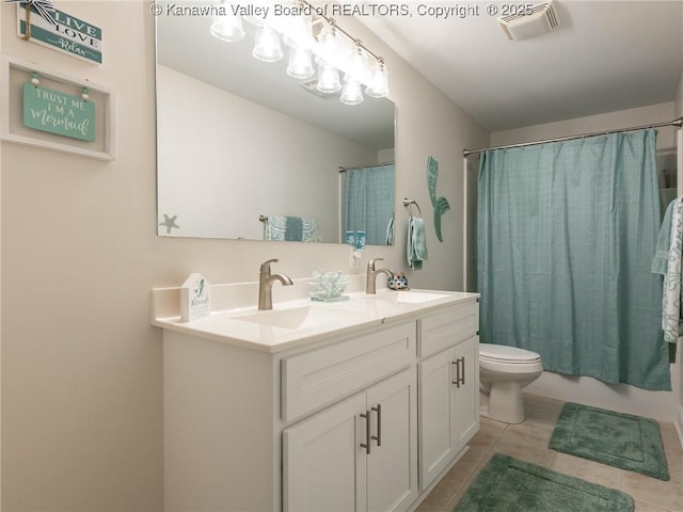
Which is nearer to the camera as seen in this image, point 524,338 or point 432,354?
point 432,354

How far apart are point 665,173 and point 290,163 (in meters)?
2.82

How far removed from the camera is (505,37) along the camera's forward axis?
215cm

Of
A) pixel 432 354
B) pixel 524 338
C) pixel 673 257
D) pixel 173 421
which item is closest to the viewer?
pixel 173 421

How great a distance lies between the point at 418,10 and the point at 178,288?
173cm

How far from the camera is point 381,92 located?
6.71ft

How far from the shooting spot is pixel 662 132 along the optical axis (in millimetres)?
2945

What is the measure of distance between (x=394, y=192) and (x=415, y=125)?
0.56 meters

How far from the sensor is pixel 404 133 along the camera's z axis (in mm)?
2408

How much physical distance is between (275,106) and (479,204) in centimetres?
213

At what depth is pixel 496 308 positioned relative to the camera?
10.2 feet

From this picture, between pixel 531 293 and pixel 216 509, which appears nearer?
pixel 216 509

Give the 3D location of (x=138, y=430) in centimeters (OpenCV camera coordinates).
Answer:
(-62, 53, 119)

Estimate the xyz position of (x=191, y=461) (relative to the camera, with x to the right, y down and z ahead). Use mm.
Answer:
(-441, 605, 1156)

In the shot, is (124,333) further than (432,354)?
No

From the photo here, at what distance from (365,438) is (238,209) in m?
0.91

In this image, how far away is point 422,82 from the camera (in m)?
2.62

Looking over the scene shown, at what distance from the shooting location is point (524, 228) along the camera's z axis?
302cm

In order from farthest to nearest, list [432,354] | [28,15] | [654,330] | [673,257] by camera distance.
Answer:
[654,330] > [673,257] > [432,354] > [28,15]

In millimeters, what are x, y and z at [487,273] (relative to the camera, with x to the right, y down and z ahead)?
(1168, 141, 3148)

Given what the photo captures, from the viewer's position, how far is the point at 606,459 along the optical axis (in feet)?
6.61

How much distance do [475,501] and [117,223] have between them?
68.6 inches

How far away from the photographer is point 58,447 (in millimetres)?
1032
